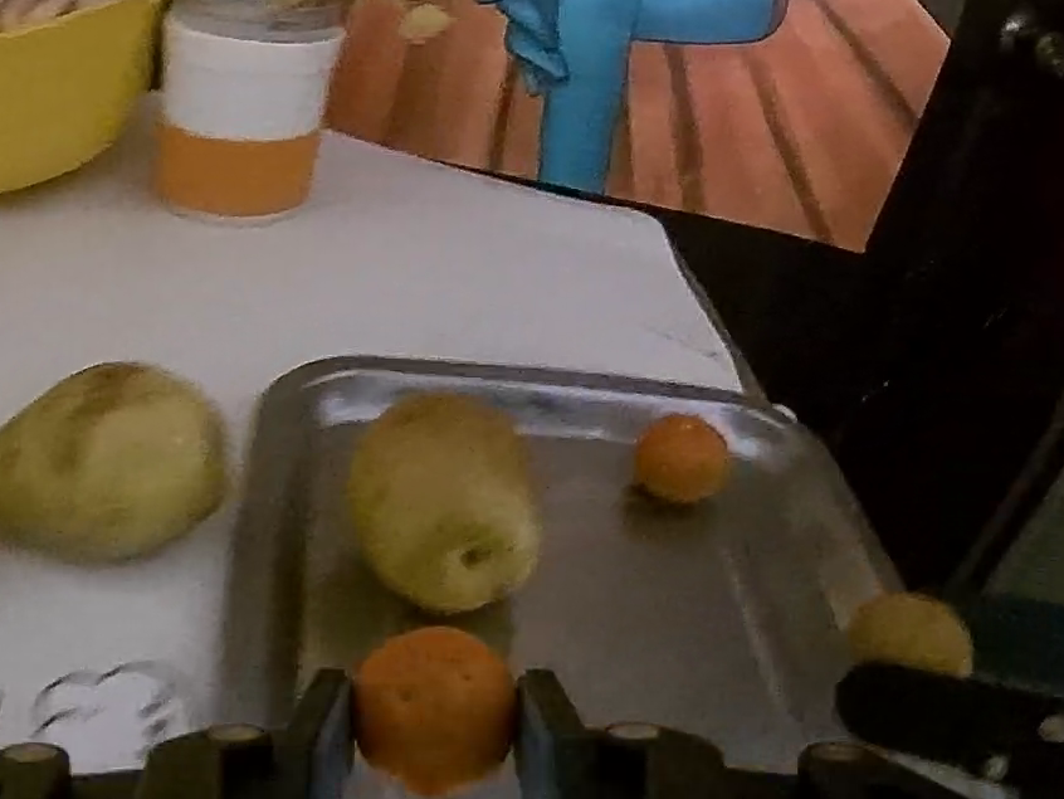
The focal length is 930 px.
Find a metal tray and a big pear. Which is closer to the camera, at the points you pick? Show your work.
Metal tray: at (727, 602), depth ≈ 27.6 cm
Big pear: at (98, 458), depth ≈ 21.8 cm
Compare the depths: 21.8 < 27.6
Closer to the camera: big pear
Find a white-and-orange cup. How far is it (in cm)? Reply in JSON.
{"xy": [244, 111], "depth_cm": 38.3}
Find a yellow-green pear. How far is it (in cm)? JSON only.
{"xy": [445, 512], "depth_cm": 23.0}
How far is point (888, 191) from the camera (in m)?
0.805
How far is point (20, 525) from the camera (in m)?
0.226
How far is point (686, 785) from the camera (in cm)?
9.0
